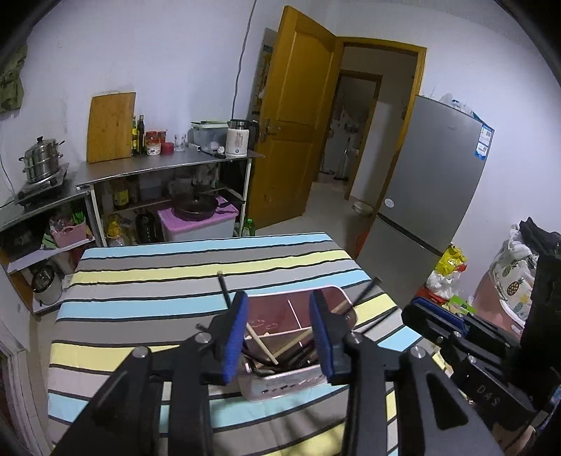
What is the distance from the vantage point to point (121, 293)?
0.342 meters

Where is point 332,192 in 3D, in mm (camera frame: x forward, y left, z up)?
(3269, -863, 775)

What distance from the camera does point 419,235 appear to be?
3.362ft

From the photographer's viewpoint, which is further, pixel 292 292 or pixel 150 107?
pixel 150 107

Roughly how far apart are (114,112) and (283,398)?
1544mm

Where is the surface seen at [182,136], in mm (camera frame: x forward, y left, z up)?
(1245, 650, 713)

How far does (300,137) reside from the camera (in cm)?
169.7

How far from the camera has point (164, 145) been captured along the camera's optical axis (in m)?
1.167

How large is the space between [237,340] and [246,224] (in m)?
1.588

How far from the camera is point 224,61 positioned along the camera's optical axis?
3.817 ft

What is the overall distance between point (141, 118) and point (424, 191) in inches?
68.44

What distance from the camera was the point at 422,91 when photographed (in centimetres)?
106.3

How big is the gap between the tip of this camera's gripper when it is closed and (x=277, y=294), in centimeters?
13.7

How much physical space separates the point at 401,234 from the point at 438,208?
0.902ft

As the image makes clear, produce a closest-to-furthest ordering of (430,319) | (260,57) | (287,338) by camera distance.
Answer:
(430,319) < (287,338) < (260,57)

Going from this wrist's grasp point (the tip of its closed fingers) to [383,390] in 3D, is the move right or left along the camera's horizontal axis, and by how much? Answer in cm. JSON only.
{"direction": "right", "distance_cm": 3.4}

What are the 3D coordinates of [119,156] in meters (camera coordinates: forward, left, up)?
(1.004, 0.991, 0.532)

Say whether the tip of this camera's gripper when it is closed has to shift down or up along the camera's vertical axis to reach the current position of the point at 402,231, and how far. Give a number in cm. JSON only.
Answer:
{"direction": "up", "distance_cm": 9.2}

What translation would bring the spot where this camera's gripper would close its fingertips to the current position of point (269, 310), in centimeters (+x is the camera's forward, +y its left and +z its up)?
(14.1, 1.1, -5.5)

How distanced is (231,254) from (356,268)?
0.336m

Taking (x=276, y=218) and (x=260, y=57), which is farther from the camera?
(x=276, y=218)

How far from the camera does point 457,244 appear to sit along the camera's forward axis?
1.231 metres

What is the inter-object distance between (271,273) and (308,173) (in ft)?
5.822

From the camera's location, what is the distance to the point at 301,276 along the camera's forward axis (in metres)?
0.496

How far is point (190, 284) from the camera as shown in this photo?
413 millimetres

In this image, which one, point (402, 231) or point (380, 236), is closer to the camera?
point (402, 231)

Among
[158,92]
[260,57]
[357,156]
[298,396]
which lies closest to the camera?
[298,396]
